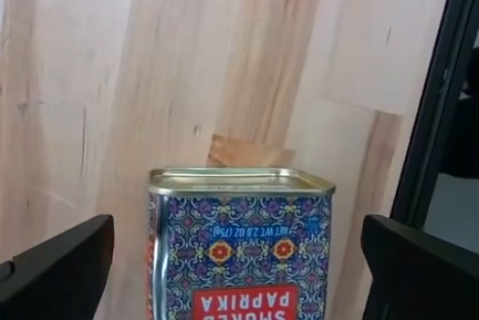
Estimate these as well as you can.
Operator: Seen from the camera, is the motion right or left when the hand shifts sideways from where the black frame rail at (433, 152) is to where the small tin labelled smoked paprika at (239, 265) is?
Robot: left
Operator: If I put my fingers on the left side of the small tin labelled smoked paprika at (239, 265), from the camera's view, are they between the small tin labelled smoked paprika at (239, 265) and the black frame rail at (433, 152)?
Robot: no
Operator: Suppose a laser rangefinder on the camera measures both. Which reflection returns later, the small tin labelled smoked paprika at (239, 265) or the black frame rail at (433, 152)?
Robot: the black frame rail
